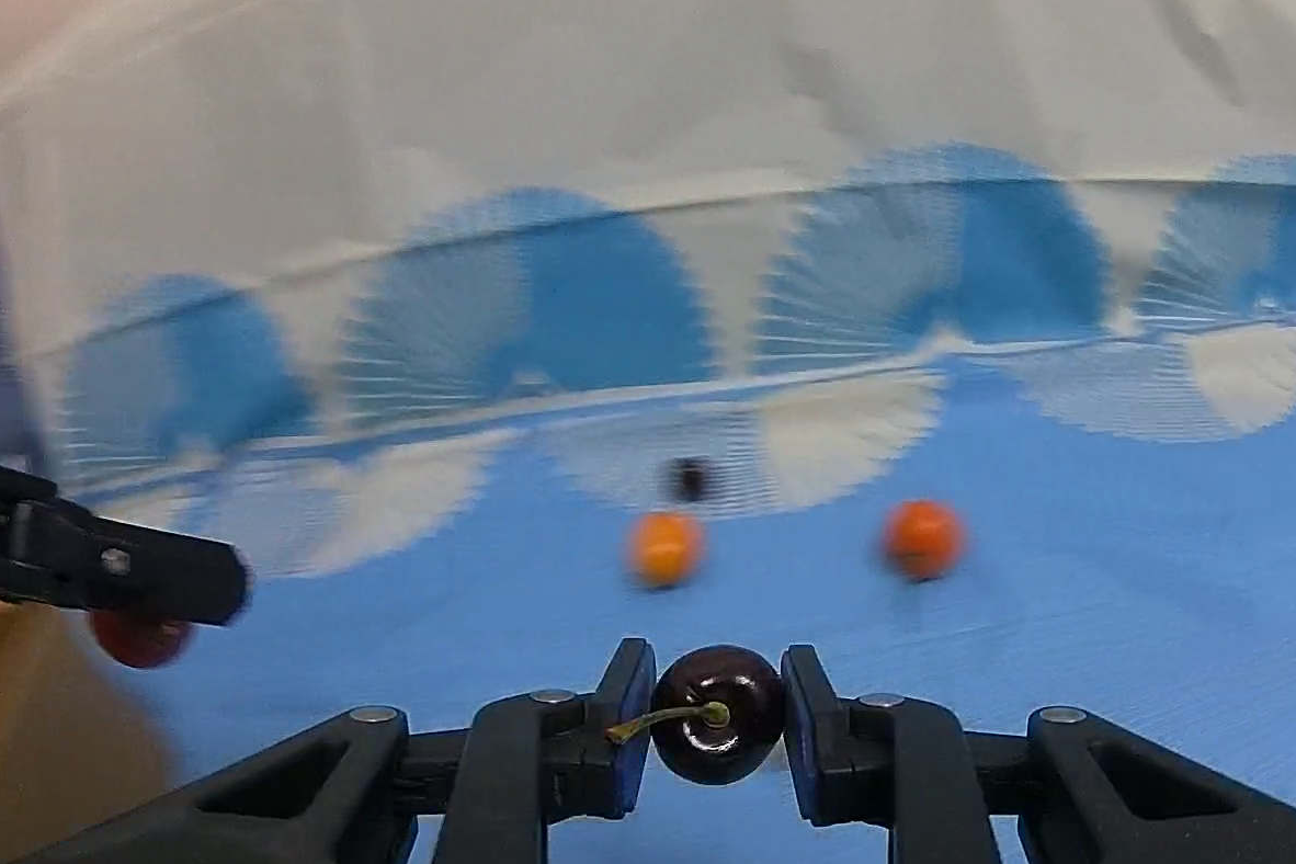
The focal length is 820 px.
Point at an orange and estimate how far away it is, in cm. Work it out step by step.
Position in the image: (924, 540)
Edge pixels: (884, 540), (963, 540)
Size in pixels = 963 - 884 = 79 px
Real size ~ 3.9 cm
Distance = focal length * real size / size in pixels = 820 * 3.9 / 79 = 40.5 cm
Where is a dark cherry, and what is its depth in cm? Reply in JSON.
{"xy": [700, 752], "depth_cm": 12.1}
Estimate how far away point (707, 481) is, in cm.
48.5
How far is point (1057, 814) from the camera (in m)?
0.08
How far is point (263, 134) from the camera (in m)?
0.49
